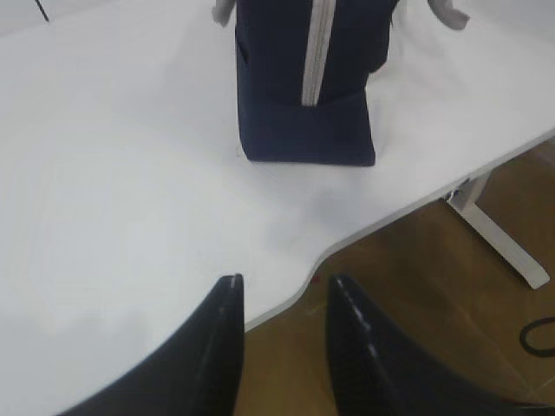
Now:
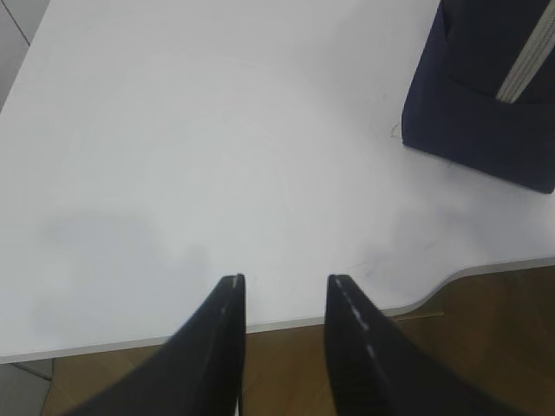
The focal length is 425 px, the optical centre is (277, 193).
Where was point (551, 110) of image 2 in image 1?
[344, 102]
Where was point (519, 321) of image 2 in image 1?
[405, 275]
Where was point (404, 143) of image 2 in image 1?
[248, 159]
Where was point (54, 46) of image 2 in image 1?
out of view
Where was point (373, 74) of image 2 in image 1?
[205, 106]
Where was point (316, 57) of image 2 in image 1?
[148, 104]
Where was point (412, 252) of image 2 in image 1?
[283, 250]
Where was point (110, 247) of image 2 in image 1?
out of view
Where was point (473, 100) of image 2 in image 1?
[287, 109]
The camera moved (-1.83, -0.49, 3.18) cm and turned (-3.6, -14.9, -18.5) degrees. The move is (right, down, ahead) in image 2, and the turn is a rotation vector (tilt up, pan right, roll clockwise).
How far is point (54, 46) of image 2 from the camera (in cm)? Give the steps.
In image 1: out of view, so can't triangulate
Depth by eye ~ 58.0 cm
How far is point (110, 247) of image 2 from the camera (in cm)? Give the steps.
In image 1: out of view, so can't triangulate
Depth by eye ~ 38.9 cm
